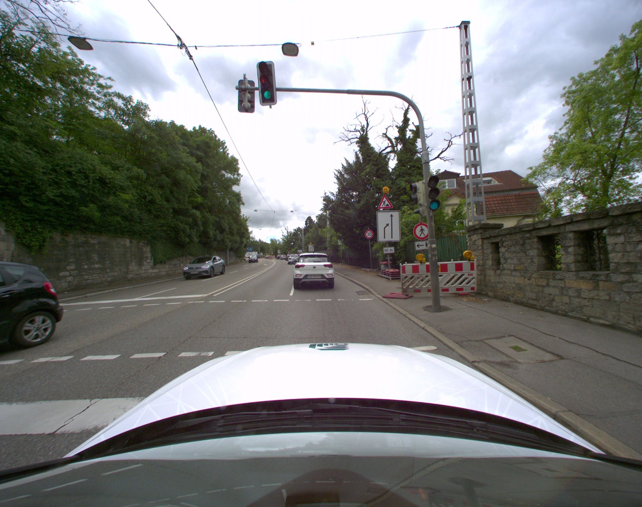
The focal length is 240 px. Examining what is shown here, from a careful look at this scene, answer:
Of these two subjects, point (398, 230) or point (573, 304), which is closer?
point (573, 304)

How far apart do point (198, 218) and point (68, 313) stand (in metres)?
19.9

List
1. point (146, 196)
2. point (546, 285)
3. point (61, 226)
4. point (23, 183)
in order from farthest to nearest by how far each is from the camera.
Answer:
point (146, 196), point (61, 226), point (23, 183), point (546, 285)

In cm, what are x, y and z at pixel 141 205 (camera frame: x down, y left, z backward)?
(-302, 1207, -1573)

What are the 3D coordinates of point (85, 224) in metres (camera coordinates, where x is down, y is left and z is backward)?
(-1.35, 12.13, -12.12)

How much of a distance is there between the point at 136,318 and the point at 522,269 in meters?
9.20

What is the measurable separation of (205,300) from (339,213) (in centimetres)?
1295

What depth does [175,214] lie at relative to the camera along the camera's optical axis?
20334 millimetres

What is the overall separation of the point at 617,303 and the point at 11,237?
58.1 ft

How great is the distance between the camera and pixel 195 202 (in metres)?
22.3

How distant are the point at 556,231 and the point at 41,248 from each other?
1783 cm

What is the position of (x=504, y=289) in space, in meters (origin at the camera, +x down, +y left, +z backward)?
(0.92, -4.51, -6.06)

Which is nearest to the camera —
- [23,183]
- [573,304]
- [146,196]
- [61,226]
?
[573,304]

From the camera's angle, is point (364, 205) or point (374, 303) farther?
point (364, 205)

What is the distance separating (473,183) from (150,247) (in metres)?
20.4

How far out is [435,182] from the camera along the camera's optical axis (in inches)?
224

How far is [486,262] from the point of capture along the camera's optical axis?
670 cm

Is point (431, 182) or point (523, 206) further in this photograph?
point (523, 206)

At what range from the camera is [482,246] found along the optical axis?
22.4 feet

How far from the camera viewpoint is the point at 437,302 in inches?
233

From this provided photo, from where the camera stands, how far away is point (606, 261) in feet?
12.8

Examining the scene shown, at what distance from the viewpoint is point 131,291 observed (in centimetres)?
1187

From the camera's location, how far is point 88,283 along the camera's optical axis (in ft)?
17.8
